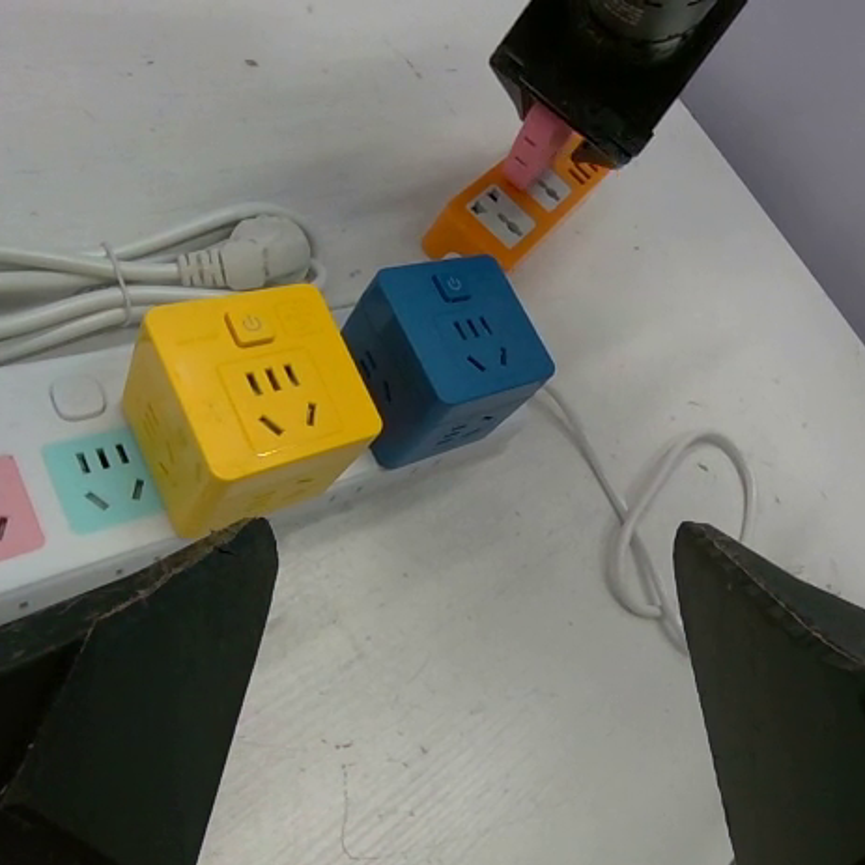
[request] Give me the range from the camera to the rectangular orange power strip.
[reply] 40.2 centimetres
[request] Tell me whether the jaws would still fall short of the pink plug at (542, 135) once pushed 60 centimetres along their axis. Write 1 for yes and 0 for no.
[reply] 0
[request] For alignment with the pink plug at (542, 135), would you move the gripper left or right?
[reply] right
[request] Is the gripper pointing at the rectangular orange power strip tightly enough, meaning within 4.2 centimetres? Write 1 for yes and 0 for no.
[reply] 0
